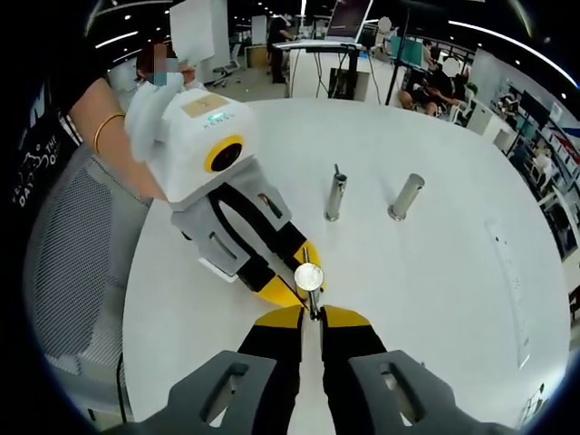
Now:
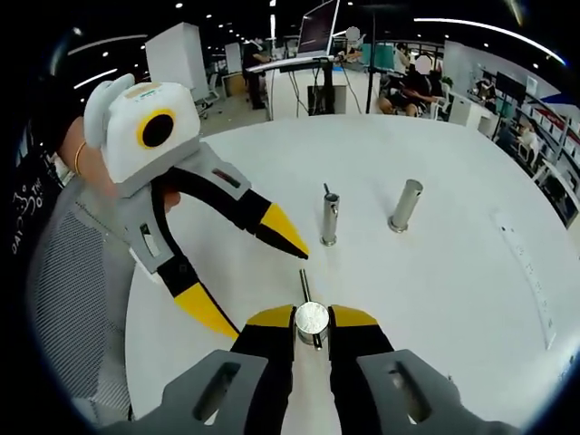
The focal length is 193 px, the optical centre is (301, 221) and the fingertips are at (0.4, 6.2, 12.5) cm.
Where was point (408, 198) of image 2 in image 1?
[409, 190]
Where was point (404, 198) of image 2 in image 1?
[405, 190]
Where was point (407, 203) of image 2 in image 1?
[408, 195]
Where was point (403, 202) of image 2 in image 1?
[404, 193]
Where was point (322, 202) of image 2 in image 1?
[330, 180]
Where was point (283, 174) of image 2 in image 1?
[296, 150]
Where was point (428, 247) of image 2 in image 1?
[421, 240]
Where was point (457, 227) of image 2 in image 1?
[451, 228]
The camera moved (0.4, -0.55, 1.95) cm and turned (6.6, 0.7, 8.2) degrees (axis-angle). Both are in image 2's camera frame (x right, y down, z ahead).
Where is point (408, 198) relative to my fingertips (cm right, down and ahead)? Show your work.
In image 1: (409, 190)
Lens distortion: too large to triangulate
Depth by eye ≈ 17.7 cm
Right of the camera ≈ 11.0 cm
Down from the camera ≈ -2.4 cm
Offset = (right, down, depth) - fingertips = (11.0, -2.4, 17.7) - (0.4, 6.2, 12.5) = (10.6, -8.6, 5.2) cm
Between the fingers? no
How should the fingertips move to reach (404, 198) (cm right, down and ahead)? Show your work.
In image 1: (405, 190)
Lens distortion: too large to triangulate
Depth by eye ≈ 18.3 cm
Right of the camera ≈ 10.8 cm
Down from the camera ≈ -2.4 cm
Offset = (right, down, depth) - fingertips = (10.8, -2.4, 18.3) - (0.4, 6.2, 12.5) = (10.4, -8.6, 5.8) cm
Between the fingers? no
